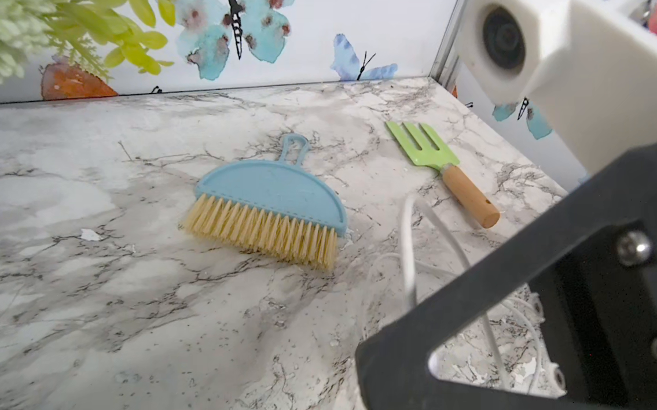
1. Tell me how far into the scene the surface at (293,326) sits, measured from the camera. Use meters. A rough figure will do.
Around 0.27 m.
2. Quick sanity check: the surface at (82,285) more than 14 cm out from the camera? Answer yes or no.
Yes.
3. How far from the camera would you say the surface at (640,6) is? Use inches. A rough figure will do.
4 in from the camera.
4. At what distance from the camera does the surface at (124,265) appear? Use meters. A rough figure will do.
The camera is 0.28 m from the surface at (124,265).
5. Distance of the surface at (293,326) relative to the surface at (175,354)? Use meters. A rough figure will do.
Approximately 0.07 m.
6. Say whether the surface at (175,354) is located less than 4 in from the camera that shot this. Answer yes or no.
No.
